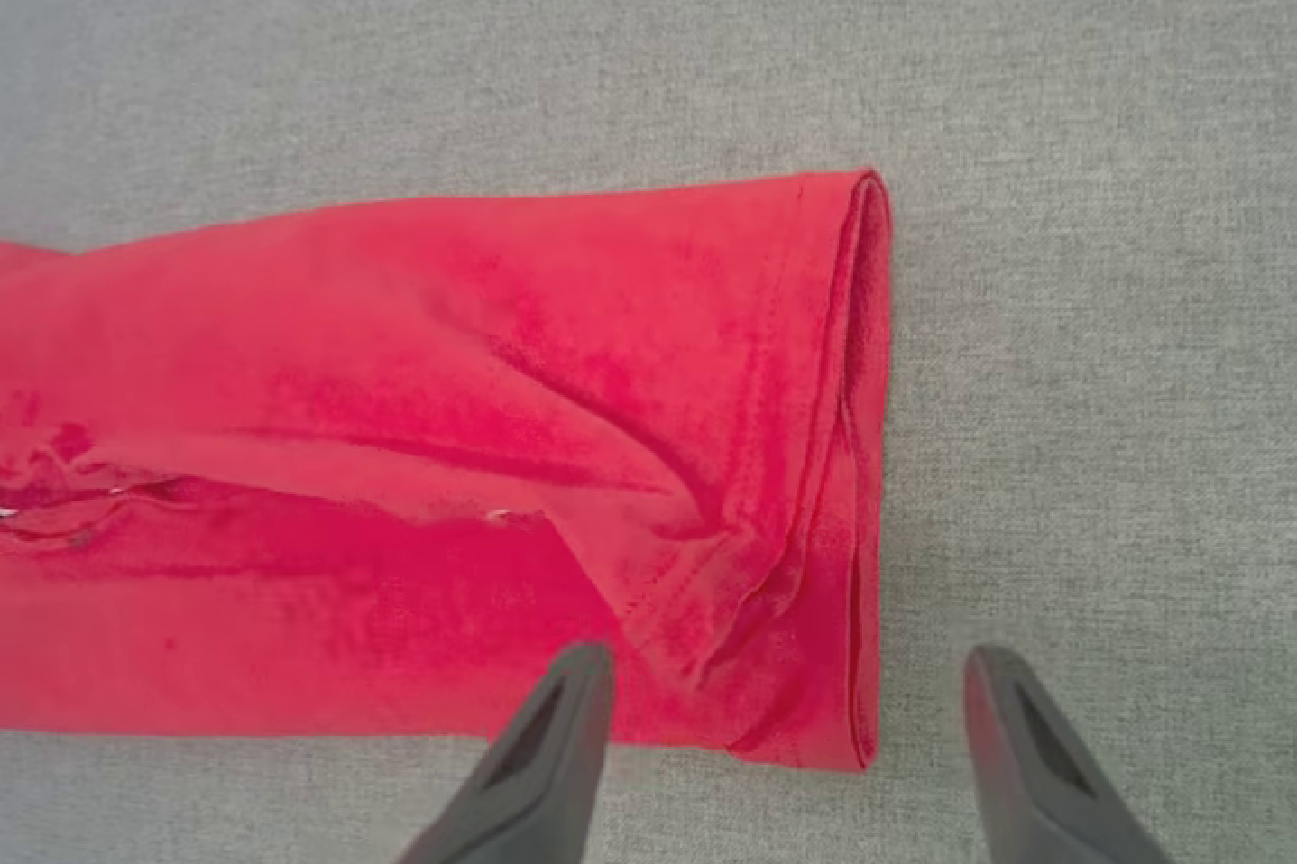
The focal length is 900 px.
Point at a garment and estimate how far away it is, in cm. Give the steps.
Pixel: (321, 455)
Opposite edges: (249, 732), (255, 222)
Apparent size = sqrt((255 - 249)^2 + (732 - 222)^2) = 510 px
Physical size: about 12.0 cm
Distance = focal length * physical size / apparent size = 900 * 12.0 / 510 = 21.2 cm
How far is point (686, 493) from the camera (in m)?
0.171
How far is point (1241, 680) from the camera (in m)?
0.165
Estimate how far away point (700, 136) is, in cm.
20.7
